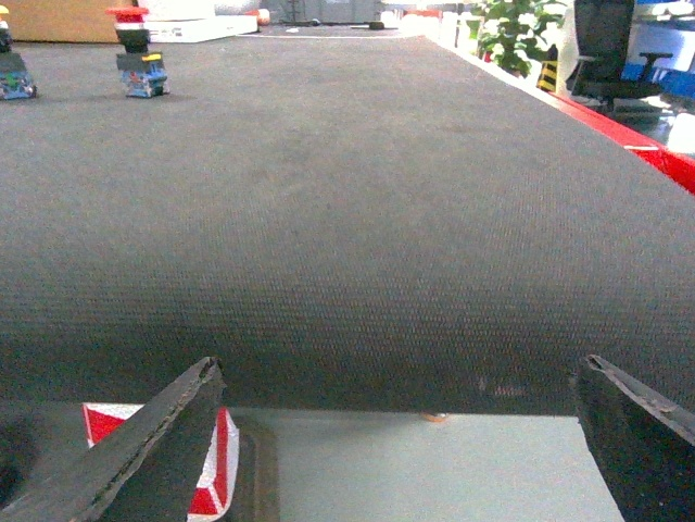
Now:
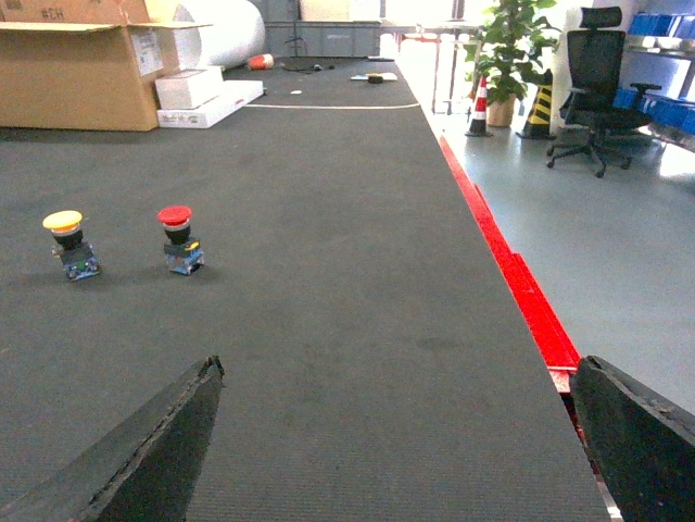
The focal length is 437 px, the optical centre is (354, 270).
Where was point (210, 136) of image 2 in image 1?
[195, 46]
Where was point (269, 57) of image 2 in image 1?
[265, 11]
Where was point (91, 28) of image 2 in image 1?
out of view
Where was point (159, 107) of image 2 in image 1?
hidden
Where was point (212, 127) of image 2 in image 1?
[198, 42]
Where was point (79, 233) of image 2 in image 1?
[3, 30]
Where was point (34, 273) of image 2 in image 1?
out of view
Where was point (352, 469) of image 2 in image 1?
[351, 203]
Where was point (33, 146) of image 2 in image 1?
out of view
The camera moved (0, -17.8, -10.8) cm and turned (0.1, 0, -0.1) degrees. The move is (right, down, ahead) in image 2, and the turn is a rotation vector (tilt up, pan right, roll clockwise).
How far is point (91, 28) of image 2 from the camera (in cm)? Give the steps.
Match in image 1: out of view, so can't triangulate
Depth by eye ≈ 95.8 cm
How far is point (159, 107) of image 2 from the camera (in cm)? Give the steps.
Match in image 1: hidden, so can't triangulate
Depth by eye ≈ 118.2 cm
